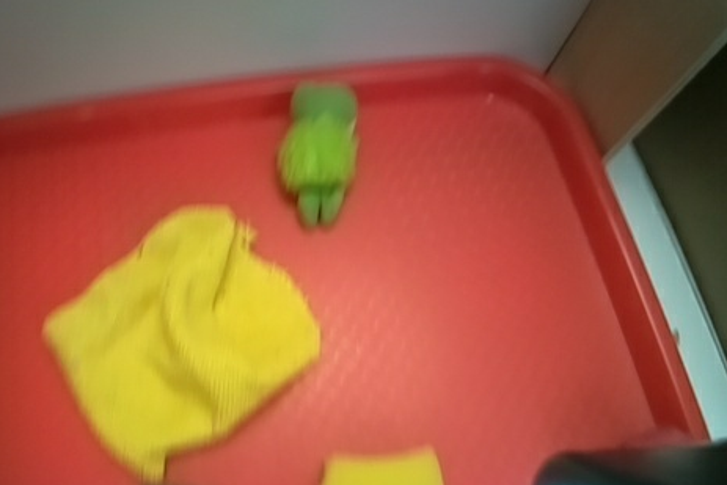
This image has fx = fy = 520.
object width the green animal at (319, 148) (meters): 0.041
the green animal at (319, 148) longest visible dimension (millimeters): 79
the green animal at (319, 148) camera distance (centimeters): 27.0
